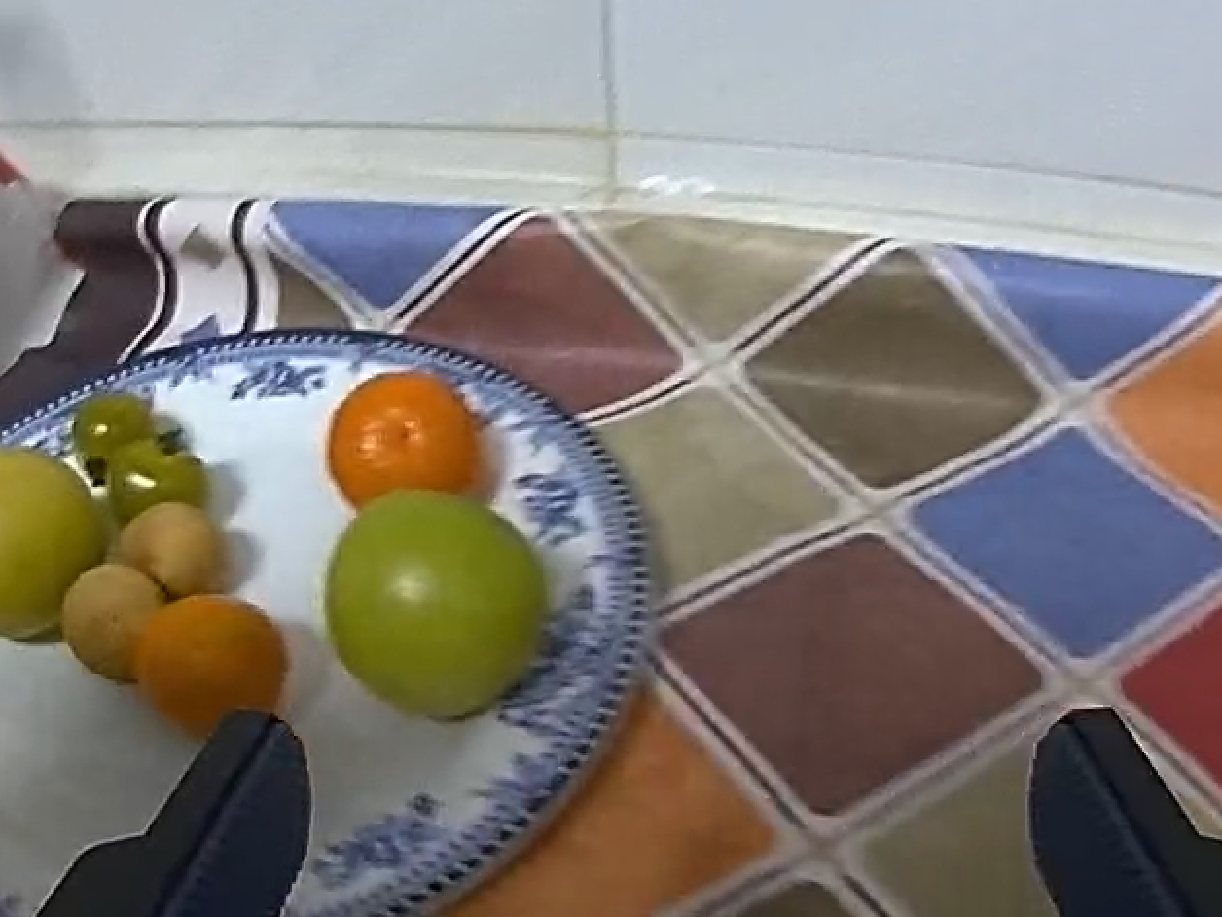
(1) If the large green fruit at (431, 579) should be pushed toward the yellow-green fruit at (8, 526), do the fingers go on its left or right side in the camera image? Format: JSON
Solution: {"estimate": "right"}
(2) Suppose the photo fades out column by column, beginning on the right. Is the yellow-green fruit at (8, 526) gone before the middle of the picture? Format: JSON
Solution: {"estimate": "no"}
